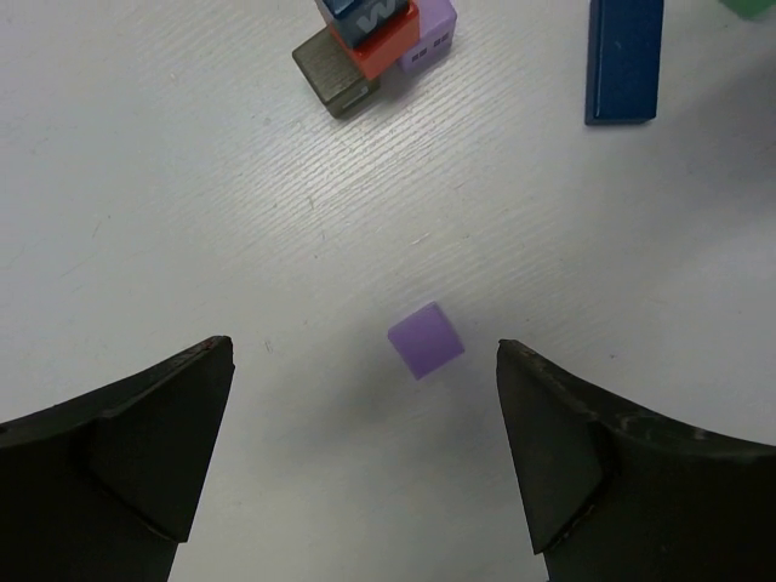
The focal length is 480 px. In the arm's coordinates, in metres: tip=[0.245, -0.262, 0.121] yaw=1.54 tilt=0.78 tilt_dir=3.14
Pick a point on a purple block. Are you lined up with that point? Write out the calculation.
Purple block: at (424, 338)
Where the gripper would land, going straight down: (377, 304)
Offset right in the image ≈ 0.026 m
Offset up in the image ≈ -0.016 m
Image right, in the arm's axes = (cos(yaw), sin(yaw)) = (cos(1.54), sin(1.54)) = (0.031, 1.000)
Image up, in the arm's axes = (-sin(yaw), cos(yaw)) = (-1.000, 0.031)
Move = offset right × image right + offset up × image up = 0.026 × (0.031, 1.000) + (-0.016) × (-1.000, 0.031) = (0.017, 0.026) m
Target = tip + move = (0.245, -0.262) + (0.017, 0.026) = (0.262, -0.236) m
Distance to move = √(0.017² + 0.026²) = 0.031 m
Lined up (within 0.02 m)? 0.031 ≥ 0.02, so no
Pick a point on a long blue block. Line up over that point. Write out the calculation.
Long blue block: at (626, 27)
Where the gripper would land, going straight down: (377, 304)
Offset right in the image ≈ 0.117 m
Offset up in the image ≈ 0.134 m
Image right, in the arm's axes = (cos(yaw), sin(yaw)) = (cos(1.54), sin(1.54)) = (0.031, 1.000)
Image up, in the arm's axes = (-sin(yaw), cos(yaw)) = (-1.000, 0.031)
Move = offset right × image right + offset up × image up = 0.117 × (0.031, 1.000) + 0.134 × (-1.000, 0.031) = (-0.130, 0.121) m
Target = tip + move = (0.245, -0.262) + (-0.130, 0.121) = (0.115, -0.141) m
Distance to move = √((-0.130)² + 0.121²) = 0.178 m
Lined up before moving (within 0.02 m)? 0.178 ≥ 0.02, so no
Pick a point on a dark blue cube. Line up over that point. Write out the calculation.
Dark blue cube: at (357, 18)
Where the gripper would land, going straight down: (377, 304)
Offset right in the image ≈ -0.003 m
Offset up in the image ≈ 0.112 m
Image right, in the arm's axes = (cos(yaw), sin(yaw)) = (cos(1.54), sin(1.54)) = (0.031, 1.000)
Image up, in the arm's axes = (-sin(yaw), cos(yaw)) = (-1.000, 0.031)
Move = offset right × image right + offset up × image up = -0.003 × (0.031, 1.000) + 0.112 × (-1.000, 0.031) = (-0.112, 0.000) m
Target = tip + move = (0.245, -0.262) + (-0.112, 0.000) = (0.133, -0.262) m
Distance to move = √((-0.112)² + 0.000²) = 0.112 m
Lined up before moving (within 0.02 m)? 0.112 ≥ 0.02, so no
